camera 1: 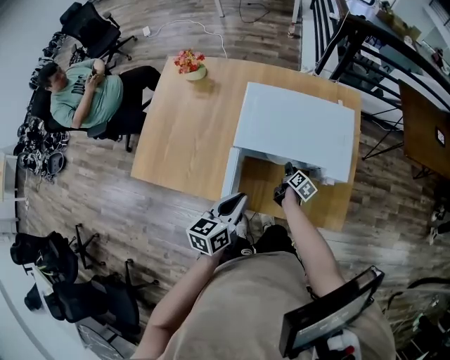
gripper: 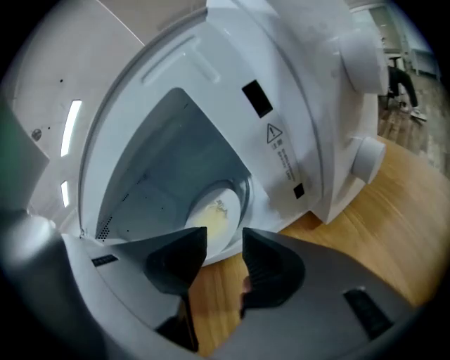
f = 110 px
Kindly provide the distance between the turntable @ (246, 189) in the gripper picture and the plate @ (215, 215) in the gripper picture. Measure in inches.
3.1in.
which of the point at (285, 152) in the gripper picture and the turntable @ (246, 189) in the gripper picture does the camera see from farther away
The turntable @ (246, 189) in the gripper picture.
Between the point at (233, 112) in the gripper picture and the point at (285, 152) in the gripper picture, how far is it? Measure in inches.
2.0in.
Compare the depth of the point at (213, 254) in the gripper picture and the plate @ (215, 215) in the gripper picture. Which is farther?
The plate @ (215, 215) in the gripper picture.
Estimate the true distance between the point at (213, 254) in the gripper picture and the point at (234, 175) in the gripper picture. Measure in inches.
6.8in.
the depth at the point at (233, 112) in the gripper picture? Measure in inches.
2.3in.
